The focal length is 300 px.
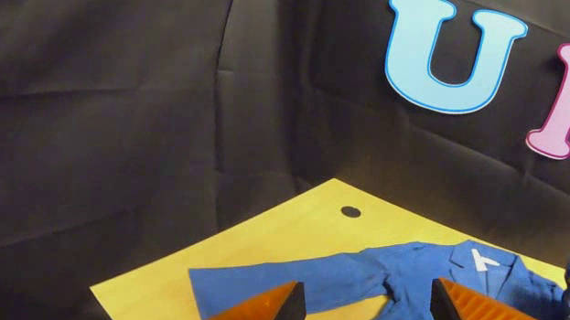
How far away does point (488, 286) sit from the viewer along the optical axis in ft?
1.26

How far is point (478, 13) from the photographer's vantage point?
40.3cm

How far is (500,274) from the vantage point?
0.41m

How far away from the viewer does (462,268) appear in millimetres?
428

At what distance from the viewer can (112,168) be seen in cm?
63.5

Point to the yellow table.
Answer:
(292, 236)

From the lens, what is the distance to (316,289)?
39.5cm

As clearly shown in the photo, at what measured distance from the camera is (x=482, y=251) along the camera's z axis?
1.544 ft

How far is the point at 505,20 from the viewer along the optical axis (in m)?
0.37
